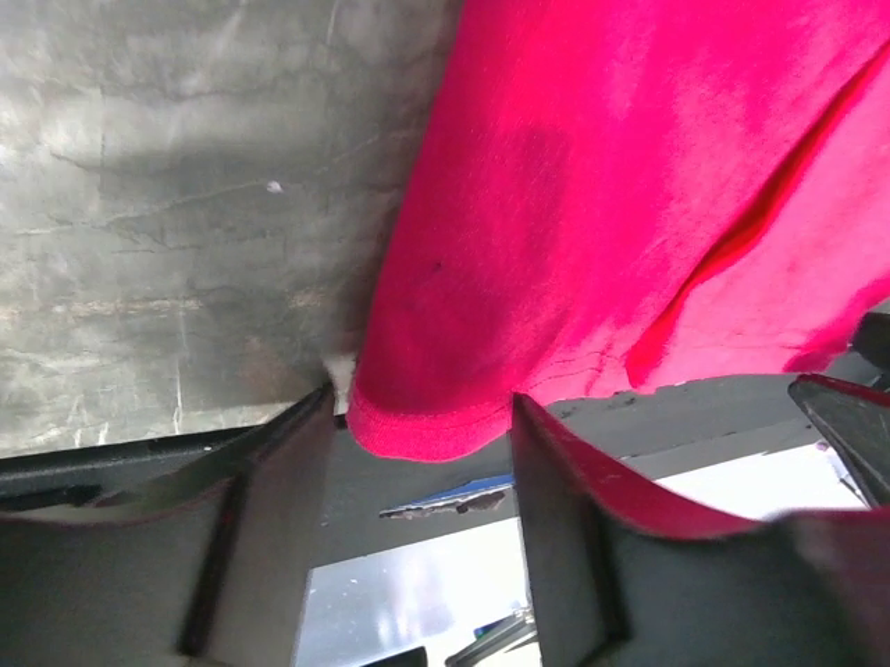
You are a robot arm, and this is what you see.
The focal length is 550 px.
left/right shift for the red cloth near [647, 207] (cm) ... 5.3 to the right
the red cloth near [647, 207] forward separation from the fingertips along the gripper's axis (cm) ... 2.2
